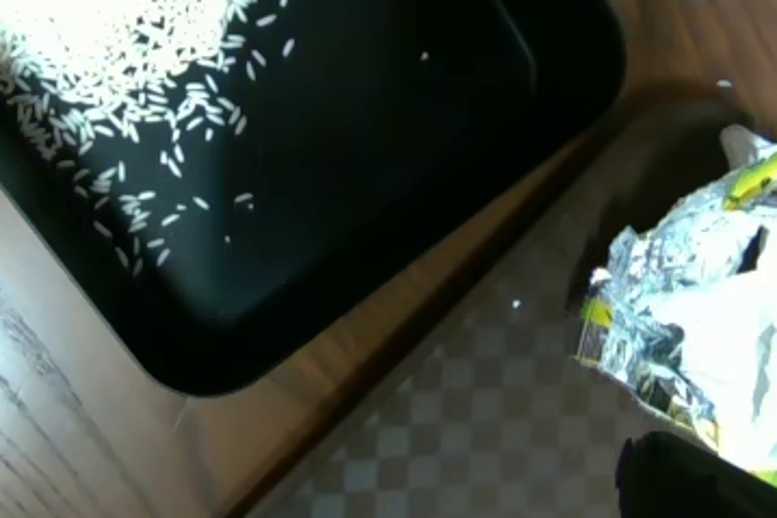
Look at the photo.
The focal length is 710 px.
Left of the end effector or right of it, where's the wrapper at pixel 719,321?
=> Right.
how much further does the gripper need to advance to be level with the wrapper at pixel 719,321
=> 139 millimeters.
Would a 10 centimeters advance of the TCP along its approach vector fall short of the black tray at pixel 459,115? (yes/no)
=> Yes.
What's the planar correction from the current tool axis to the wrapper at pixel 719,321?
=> 154 millimeters right, 69 millimeters down.
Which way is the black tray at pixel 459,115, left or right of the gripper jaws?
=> Right.
